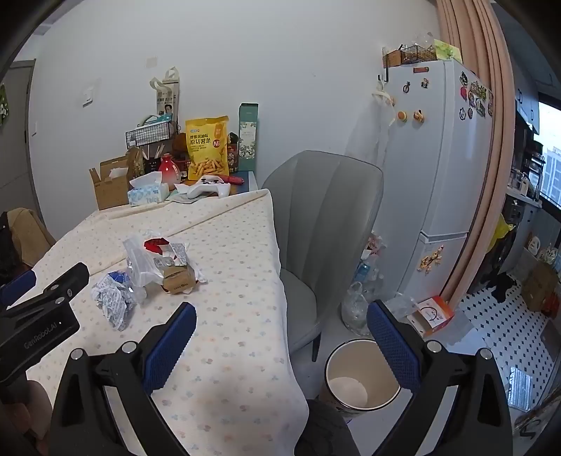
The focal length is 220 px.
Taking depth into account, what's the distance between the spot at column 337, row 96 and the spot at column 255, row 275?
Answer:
~44.5 in
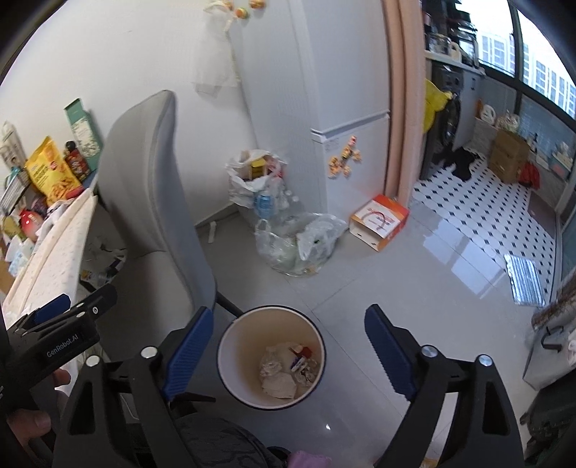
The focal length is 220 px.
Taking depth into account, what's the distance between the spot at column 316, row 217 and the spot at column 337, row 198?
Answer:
~5.5 in
